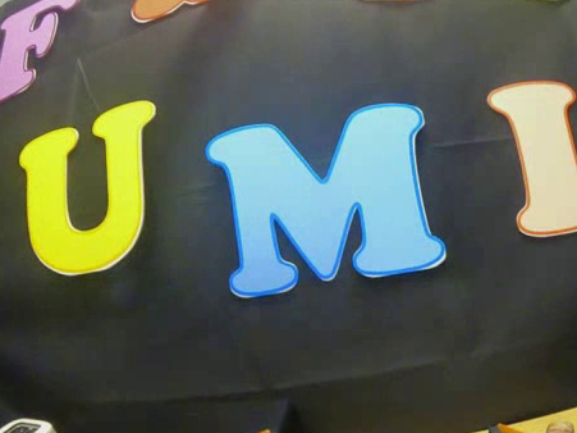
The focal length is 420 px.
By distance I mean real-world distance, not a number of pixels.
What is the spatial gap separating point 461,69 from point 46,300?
0.916 meters

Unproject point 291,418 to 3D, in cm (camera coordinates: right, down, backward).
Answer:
(-0.8, 31.9, -51.7)

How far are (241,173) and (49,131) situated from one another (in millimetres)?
459

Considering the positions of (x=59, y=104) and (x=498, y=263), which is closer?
(x=498, y=263)

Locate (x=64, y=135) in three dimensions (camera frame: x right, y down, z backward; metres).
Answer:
(-0.459, -0.196, -0.728)

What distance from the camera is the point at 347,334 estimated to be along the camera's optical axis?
24.72 inches

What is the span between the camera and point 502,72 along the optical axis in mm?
616

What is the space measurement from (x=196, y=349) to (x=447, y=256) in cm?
45.8

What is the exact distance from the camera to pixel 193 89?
2.283 ft

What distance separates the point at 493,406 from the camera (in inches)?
22.78

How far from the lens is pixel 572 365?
21.88 inches

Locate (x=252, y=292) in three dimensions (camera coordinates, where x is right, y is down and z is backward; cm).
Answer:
(-6.0, 13.7, -65.4)

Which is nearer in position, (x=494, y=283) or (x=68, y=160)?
(x=494, y=283)

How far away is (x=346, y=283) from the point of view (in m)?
0.633

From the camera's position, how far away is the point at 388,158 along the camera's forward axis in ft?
2.074

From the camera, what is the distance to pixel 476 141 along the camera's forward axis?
61.4cm

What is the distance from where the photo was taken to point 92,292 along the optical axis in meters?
0.701

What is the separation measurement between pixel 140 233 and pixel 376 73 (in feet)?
1.657

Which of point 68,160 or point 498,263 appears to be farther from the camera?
point 68,160

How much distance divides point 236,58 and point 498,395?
82.1cm

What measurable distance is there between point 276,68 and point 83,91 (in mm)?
408
